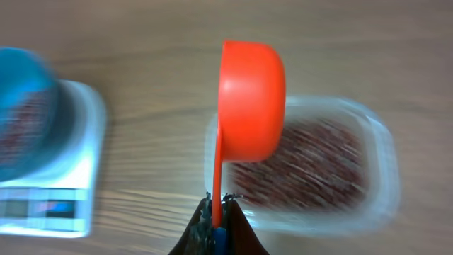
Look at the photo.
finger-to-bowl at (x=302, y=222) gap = 19.8 cm.
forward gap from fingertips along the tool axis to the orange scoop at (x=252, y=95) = 2.1 cm.
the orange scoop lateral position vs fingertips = 1.2 cm right.
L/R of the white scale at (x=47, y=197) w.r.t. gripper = Left.
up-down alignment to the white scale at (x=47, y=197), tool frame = 14.7 cm down.
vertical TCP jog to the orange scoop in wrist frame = 4.3 cm up.
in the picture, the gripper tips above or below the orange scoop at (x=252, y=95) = Below.
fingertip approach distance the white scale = 17.0 cm.
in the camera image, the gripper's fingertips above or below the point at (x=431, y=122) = Below.
